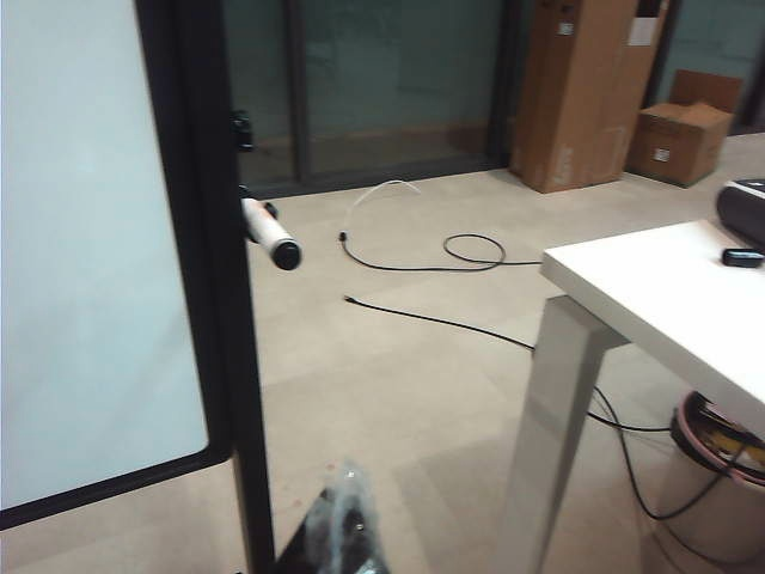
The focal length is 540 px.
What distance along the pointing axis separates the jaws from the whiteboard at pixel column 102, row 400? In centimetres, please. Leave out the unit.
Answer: 17.6
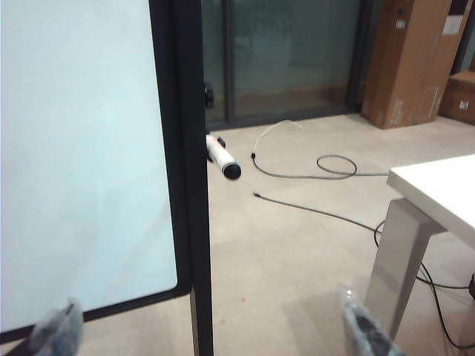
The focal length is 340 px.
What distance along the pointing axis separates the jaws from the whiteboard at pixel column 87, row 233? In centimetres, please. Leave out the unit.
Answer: 17.8
